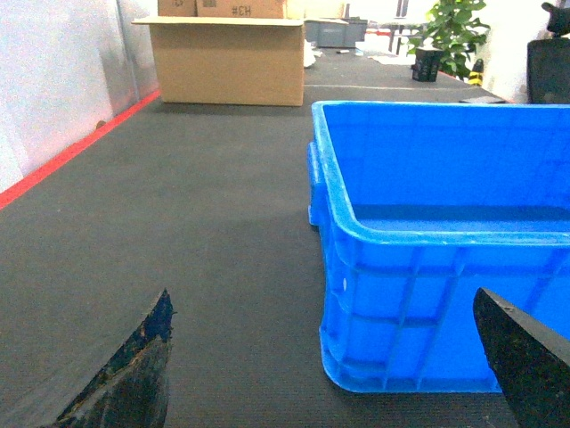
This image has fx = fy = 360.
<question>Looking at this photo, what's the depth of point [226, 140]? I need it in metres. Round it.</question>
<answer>Estimated at 0.88 metres.</answer>
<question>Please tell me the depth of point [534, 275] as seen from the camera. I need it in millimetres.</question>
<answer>Roughly 240 millimetres from the viewpoint.</answer>
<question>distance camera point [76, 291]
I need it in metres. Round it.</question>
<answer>0.42 metres or so.</answer>
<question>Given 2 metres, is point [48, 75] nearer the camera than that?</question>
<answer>yes</answer>
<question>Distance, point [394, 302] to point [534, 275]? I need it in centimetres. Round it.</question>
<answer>Estimated: 9 centimetres.</answer>
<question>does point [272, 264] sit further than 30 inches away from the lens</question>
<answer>no</answer>
